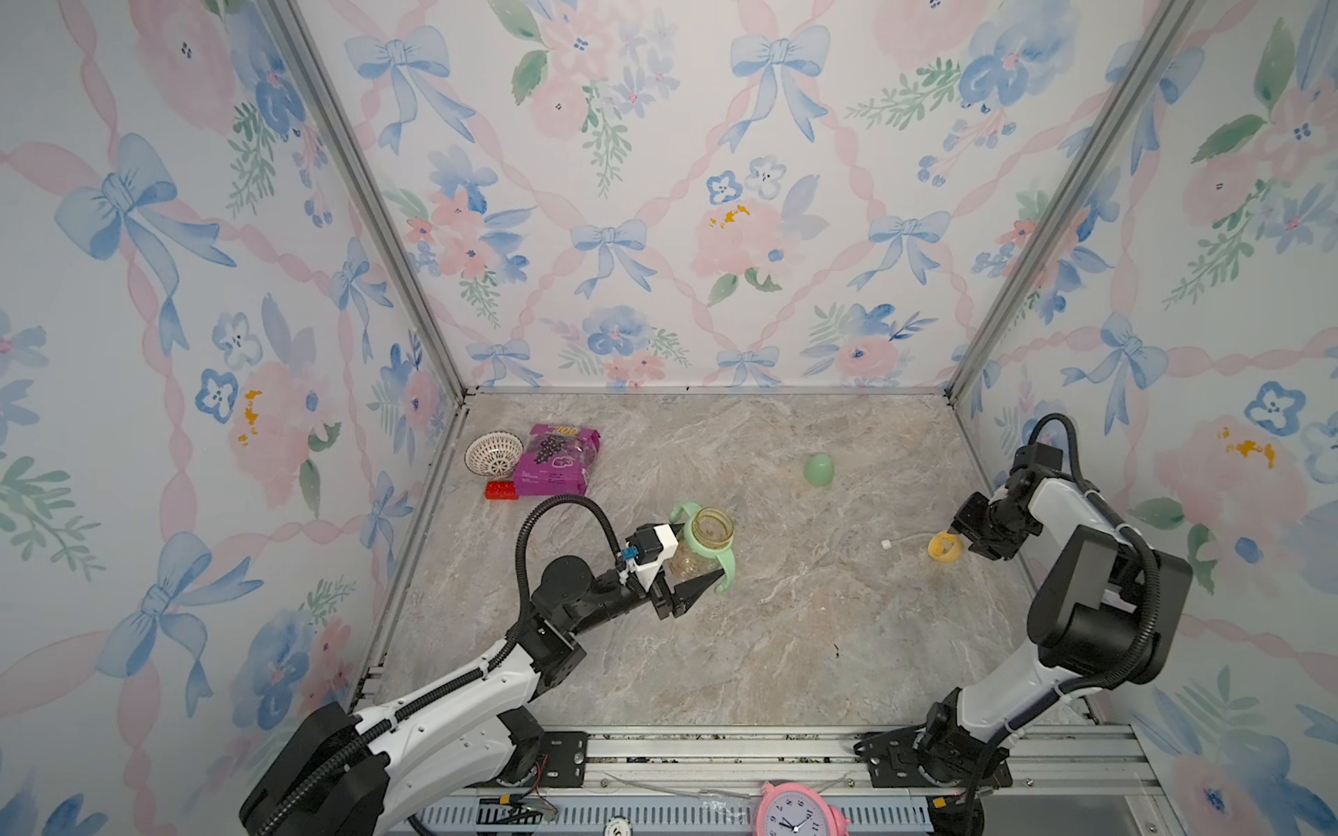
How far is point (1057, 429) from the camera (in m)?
0.948
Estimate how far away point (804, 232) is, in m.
0.981
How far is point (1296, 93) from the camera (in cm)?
58.2
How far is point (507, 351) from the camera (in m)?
1.191
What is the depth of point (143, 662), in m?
0.527
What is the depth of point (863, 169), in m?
0.891
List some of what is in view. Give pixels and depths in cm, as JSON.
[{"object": "purple snack bag", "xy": [556, 460], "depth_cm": 101.9}, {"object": "red toy brick", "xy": [492, 490], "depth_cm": 103.2}, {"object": "white mesh basket", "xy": [493, 454], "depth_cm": 109.3}]
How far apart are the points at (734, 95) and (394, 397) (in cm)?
81.3
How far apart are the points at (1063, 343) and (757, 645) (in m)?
0.765
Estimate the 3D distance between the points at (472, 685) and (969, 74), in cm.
106.0
